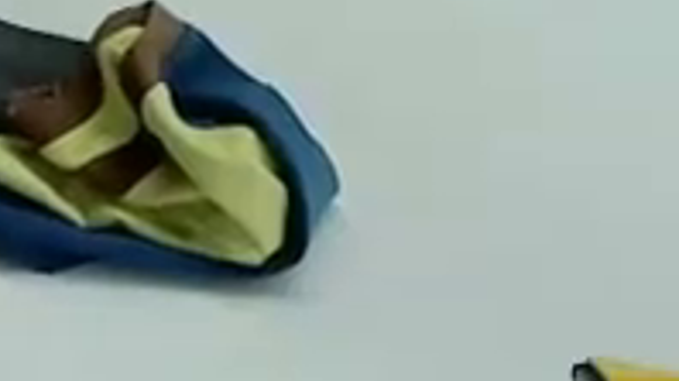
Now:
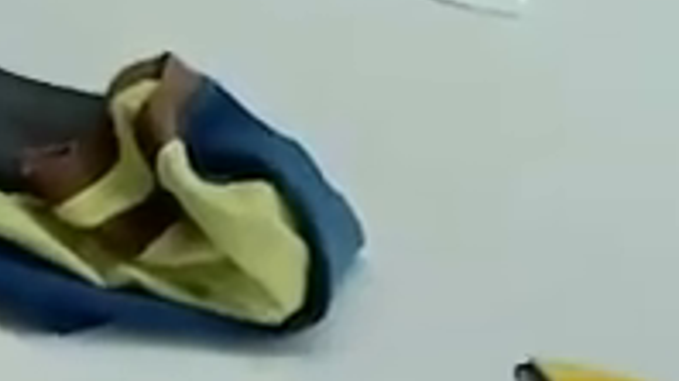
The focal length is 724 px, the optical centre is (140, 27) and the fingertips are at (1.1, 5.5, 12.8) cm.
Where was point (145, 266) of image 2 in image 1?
[129, 206]
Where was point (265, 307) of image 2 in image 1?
[245, 247]
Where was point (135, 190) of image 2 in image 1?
[120, 132]
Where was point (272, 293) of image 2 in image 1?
[252, 234]
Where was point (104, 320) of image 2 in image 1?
[87, 260]
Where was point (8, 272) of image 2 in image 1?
out of view
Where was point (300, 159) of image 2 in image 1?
[280, 107]
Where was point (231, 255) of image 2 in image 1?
[213, 197]
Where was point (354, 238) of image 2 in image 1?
[330, 185]
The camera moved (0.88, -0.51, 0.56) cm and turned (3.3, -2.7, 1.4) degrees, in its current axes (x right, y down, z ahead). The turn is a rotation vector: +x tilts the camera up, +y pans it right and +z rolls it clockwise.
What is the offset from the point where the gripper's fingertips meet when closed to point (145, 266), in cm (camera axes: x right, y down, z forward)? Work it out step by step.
Same point in image 1: (129, 206)
Lens distortion: small
With the camera's turn undone = (129, 206) rotated by (-3.3, 2.7, -1.4) degrees = (168, 251)
Disparity in x = 168 − 145 = 23 px
Pixels from centre = 168 − 140 = 28 px
Depth = (focal length × move right − pixels from centre × move ahead) ÷ disparity = (724 × 0.88 − 28 × 0.56) ÷ 23 = (637.12 − 15.68) ÷ 23 = 621.44 ÷ 23 = 27.0 cm
Right of the camera ≈ 0.2 cm
Down from the camera ≈ 9.3 cm
Offset = (right, down, depth) − fingertips = (0.2, 9.3, 27.0) − (1.1, 5.5, 12.8) = (-0.9, 3.8, 14.2) cm
Between the fingers? no
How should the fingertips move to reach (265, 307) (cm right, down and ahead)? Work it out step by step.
Same point in image 1: (245, 247)
Lens distortion: too large to triangulate
Depth ≈ 25.7 cm
Right of the camera ≈ 4.7 cm
Down from the camera ≈ 10.6 cm
Offset = (right, down, depth) − fingertips = (4.7, 10.6, 25.7) − (1.1, 5.5, 12.8) = (3.6, 5.1, 12.9) cm
Between the fingers? no
